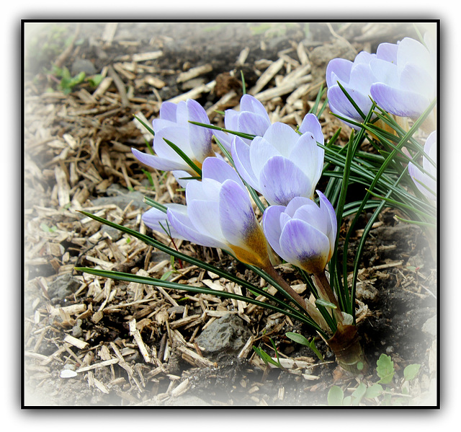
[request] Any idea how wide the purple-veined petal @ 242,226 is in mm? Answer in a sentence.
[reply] Width-wise, the purple-veined petal @ 242,226 comes in at 15 millimetres.
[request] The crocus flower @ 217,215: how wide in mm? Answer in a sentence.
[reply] A gripper closing on the crocus flower @ 217,215 needs an opening of about 40 millimetres.
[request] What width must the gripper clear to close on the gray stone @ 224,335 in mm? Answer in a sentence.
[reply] Measured across, the gray stone @ 224,335 comes to 18 millimetres.
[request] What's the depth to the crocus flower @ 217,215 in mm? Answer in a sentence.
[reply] The crocus flower @ 217,215 is at a depth of 292 millimetres.
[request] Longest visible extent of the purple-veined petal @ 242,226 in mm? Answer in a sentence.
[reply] Tip to tip, the purple-veined petal @ 242,226 measures about 38 millimetres.
